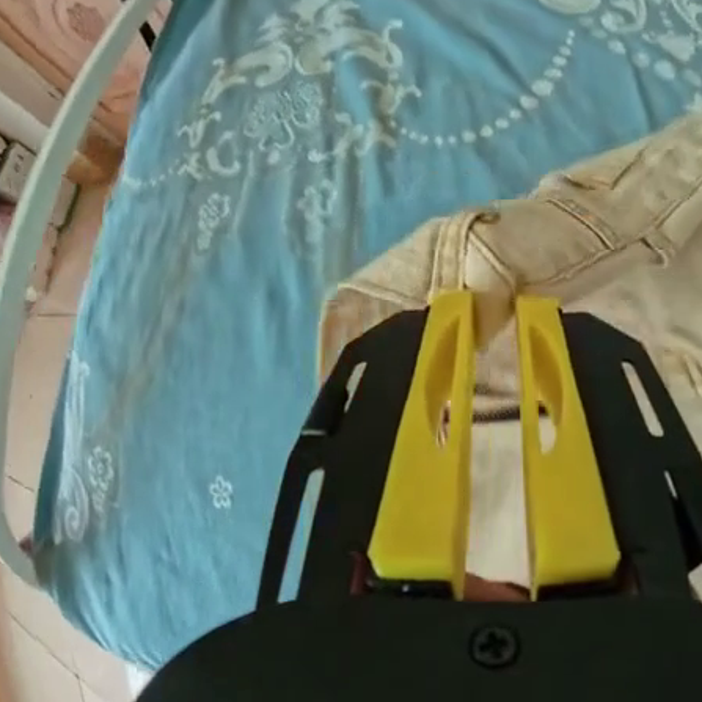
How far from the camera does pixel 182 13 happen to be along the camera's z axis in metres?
0.53

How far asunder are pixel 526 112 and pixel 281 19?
348 mm

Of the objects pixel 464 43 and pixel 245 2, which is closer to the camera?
pixel 464 43

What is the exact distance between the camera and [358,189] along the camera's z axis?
1.160 feet

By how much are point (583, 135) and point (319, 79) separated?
0.883ft

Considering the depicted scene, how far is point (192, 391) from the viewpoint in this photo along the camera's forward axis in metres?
0.38

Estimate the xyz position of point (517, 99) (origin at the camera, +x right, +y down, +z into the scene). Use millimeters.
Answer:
(128, -211, 312)

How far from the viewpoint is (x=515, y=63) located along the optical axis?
0.32 m

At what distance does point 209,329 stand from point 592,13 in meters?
0.46

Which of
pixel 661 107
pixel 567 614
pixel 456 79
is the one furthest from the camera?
pixel 456 79

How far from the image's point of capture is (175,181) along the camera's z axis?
0.45 m

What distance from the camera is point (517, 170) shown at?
30.1 cm

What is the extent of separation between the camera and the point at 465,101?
0.33 meters

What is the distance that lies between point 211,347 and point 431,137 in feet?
0.84

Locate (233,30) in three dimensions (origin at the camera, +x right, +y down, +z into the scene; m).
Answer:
(-0.181, -0.397, 0.486)

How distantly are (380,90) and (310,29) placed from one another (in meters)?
0.16

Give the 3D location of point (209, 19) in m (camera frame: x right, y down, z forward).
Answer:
(-0.230, -0.438, 0.511)

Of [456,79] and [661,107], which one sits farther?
[456,79]

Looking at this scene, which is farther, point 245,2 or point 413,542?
point 245,2

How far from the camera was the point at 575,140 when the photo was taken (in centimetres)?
28.5

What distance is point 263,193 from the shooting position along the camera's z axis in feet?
1.30

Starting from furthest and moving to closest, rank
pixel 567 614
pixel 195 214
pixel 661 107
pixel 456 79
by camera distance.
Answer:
1. pixel 195 214
2. pixel 456 79
3. pixel 661 107
4. pixel 567 614

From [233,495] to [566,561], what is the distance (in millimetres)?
323
